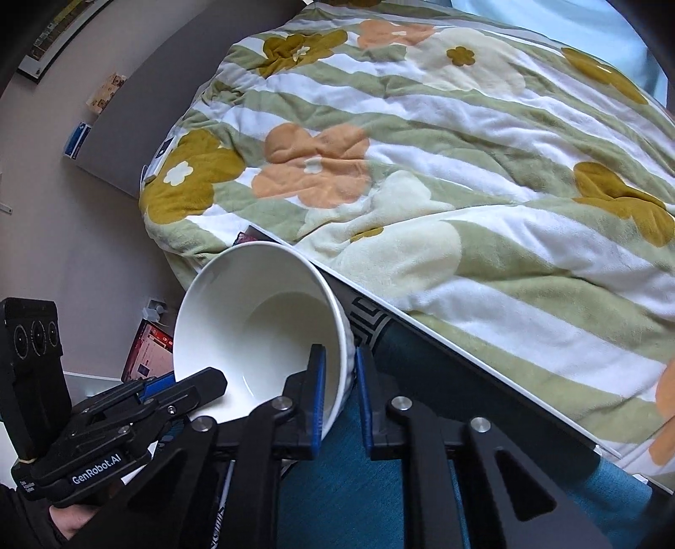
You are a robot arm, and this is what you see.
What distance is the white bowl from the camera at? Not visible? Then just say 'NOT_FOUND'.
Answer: About 158 millimeters from the camera.
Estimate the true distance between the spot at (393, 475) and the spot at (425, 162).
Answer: Just about 414 millimeters.
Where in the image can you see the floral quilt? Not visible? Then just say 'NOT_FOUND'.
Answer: (422, 178)
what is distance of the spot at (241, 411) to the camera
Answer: Close to 142 millimeters.
